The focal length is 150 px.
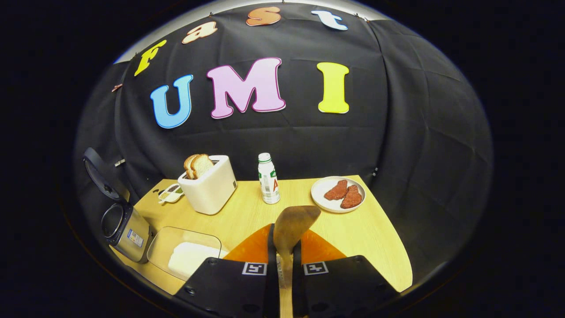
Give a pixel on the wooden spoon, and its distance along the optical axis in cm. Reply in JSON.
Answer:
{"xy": [293, 223], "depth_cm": 9.3}

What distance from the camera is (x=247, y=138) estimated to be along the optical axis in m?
0.664

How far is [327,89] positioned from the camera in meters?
0.581

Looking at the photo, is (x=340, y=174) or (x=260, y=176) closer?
(x=260, y=176)

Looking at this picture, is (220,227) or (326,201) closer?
(220,227)

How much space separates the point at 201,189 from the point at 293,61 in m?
0.720

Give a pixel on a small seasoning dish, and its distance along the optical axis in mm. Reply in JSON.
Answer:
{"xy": [170, 193], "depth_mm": 522}

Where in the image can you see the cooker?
(123, 225)

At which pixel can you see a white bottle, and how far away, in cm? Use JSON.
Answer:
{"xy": [268, 179], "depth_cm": 45.2}

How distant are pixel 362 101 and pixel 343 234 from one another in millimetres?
708

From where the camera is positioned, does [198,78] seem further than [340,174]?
No

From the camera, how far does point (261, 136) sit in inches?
26.18

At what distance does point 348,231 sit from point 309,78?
2.337 ft

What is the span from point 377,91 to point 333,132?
0.409 m

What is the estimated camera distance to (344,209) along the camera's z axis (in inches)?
15.62

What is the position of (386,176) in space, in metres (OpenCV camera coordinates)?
(0.624, 0.096, 0.698)

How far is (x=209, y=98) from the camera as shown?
0.555 meters

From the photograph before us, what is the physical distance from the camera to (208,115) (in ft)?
1.949

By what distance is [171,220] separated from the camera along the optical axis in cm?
37.8

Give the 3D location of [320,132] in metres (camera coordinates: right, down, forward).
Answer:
(0.183, -0.172, 0.674)

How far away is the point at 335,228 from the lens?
357 millimetres
